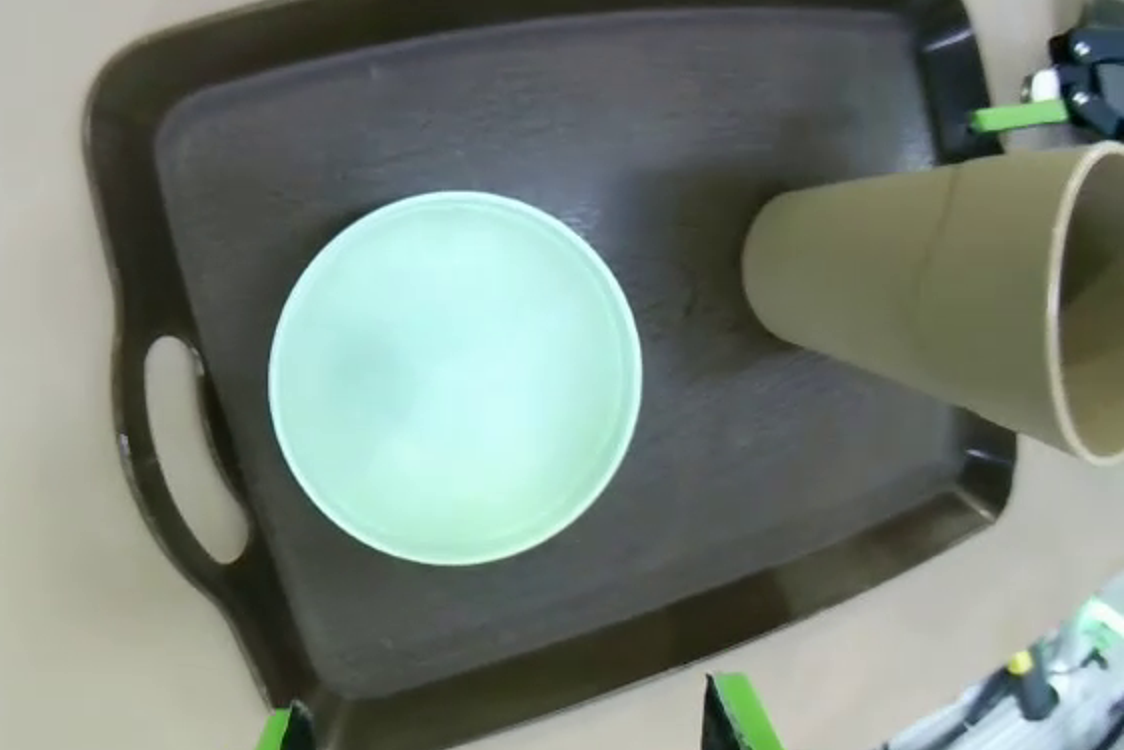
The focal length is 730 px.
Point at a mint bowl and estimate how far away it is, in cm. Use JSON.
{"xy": [455, 377], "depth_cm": 25.3}
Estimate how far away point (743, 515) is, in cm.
33.3
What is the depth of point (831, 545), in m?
0.350
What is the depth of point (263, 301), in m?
0.243
